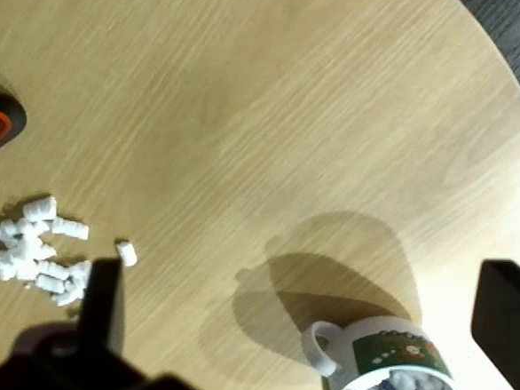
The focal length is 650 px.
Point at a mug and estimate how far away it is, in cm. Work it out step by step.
Pixel: (372, 347)
Edges: (317, 371), (448, 371)
Size in the image = 448 - 317 = 131 px
Actual size ≈ 11.1 cm
Depth = focal length * actual size / size in the image = 650 * 11.1 / 131 = 55.1 cm
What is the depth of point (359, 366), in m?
0.560
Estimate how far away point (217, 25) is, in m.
0.494
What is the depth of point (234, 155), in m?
0.549
